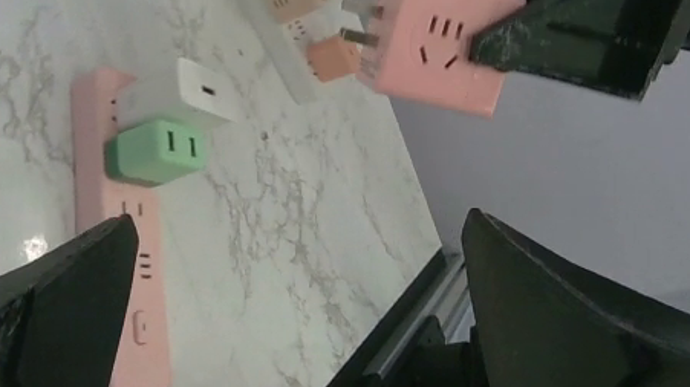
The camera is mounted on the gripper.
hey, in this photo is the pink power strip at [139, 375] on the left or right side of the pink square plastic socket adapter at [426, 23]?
left
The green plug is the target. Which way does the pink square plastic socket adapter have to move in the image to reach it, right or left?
left
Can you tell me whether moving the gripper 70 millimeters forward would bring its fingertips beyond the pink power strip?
Yep
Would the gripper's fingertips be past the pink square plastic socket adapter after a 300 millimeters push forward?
Yep
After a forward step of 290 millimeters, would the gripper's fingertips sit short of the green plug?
Nope
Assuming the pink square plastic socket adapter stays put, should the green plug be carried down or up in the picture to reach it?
up
